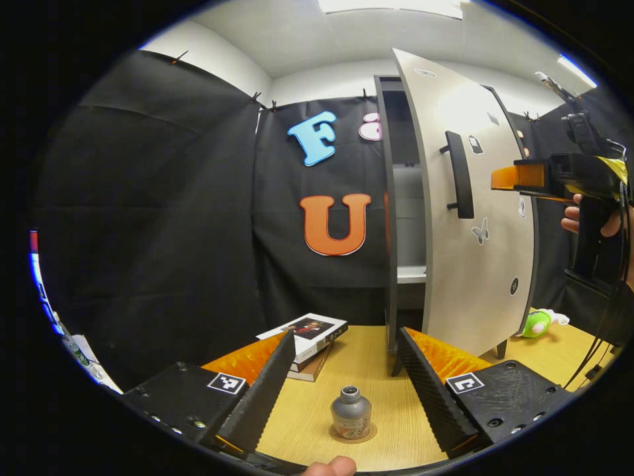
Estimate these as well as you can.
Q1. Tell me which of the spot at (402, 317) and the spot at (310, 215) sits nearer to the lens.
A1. The spot at (402, 317), it seems.

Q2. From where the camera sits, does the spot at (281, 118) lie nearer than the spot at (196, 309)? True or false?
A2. false

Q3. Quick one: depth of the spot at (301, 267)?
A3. It's 894 mm away.

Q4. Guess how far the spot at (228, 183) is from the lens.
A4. It's 840 mm away.

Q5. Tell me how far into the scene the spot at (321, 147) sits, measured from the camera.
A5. Its depth is about 927 mm.

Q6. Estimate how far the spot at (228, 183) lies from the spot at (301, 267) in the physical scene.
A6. It's about 524 mm.

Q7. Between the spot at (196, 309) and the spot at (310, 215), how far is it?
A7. Approximately 650 mm.

